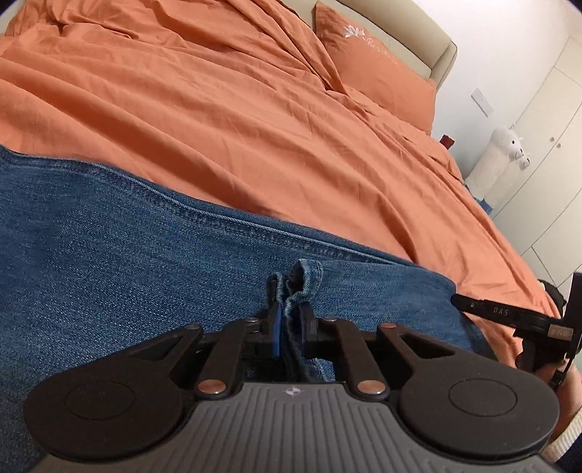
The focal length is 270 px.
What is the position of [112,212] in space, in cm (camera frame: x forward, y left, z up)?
(12.8, 9.9, 1.6)

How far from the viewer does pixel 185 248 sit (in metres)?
0.143

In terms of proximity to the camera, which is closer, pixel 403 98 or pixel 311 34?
pixel 311 34

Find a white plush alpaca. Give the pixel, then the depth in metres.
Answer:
(498, 156), 1.192 metres

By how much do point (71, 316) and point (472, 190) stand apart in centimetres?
180.0

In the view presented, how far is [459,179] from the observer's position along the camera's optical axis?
842 mm

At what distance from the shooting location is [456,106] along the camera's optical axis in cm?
124.5

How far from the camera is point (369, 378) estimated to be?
62 millimetres

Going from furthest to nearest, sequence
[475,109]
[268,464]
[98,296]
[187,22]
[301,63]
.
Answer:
[475,109], [301,63], [187,22], [98,296], [268,464]

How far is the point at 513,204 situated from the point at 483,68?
1027mm

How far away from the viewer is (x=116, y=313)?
106 millimetres

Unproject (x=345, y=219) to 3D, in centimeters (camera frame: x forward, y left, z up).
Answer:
(24.9, -5.3, 2.0)

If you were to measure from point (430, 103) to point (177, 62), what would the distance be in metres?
1.018

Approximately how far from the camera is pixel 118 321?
10.5 cm

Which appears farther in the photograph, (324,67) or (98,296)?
(324,67)

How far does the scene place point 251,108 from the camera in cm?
31.3

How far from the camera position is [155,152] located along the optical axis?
181 millimetres

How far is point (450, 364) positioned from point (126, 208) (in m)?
0.165

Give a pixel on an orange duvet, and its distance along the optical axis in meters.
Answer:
(255, 127), 0.267 meters
